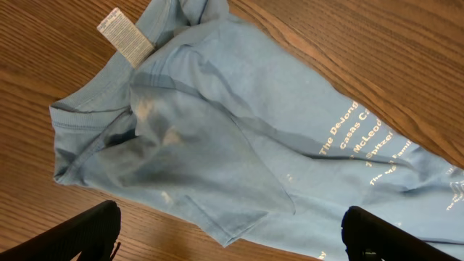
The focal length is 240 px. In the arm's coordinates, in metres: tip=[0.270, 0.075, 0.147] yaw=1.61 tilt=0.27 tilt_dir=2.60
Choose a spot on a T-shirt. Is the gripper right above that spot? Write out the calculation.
T-shirt: at (214, 134)
Spot straight below the gripper: (209, 128)
Offset right in the picture ~ 0.005 m
Offset up in the picture ~ -0.006 m
Picture right, in the arm's axes = (cos(yaw), sin(yaw)) = (cos(1.61), sin(1.61)) = (-0.039, 0.999)
Picture up, in the arm's axes = (-sin(yaw), cos(yaw)) = (-0.999, -0.039)
Move = offset right * picture right + offset up * picture up = 0.005 * (-0.039, 0.999) + (-0.006) * (-0.999, -0.039) = (0.006, 0.005) m
Target = tip + move = (0.270, 0.075) + (0.006, 0.005) = (0.276, 0.080) m
Distance to move = sqrt(0.006**2 + 0.005**2) = 0.008 m
Lined up (within 0.02 m)? 0.008 < 0.02, so yes
